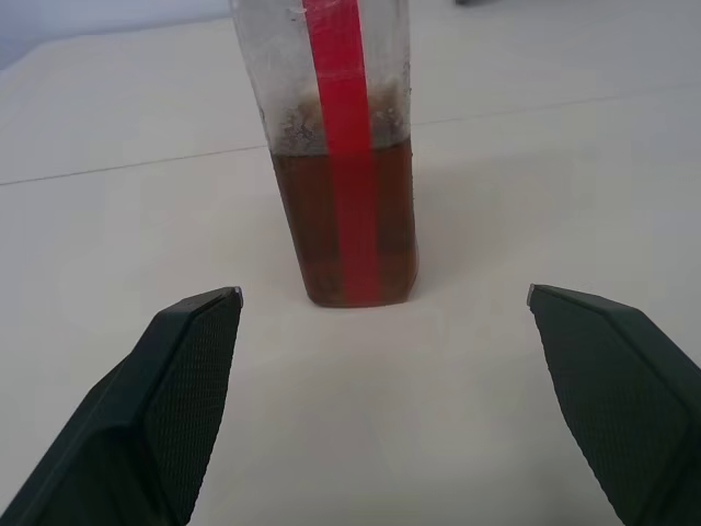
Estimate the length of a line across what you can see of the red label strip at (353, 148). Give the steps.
Physical size ≈ 1.3 cm
Opposite edges: (329, 152), (371, 146)
Size in pixels = sqrt((371 - 329)^2 + (152 - 146)^2) = 42 px
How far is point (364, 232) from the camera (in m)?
0.145
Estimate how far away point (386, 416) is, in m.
0.122
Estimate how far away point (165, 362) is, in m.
0.064
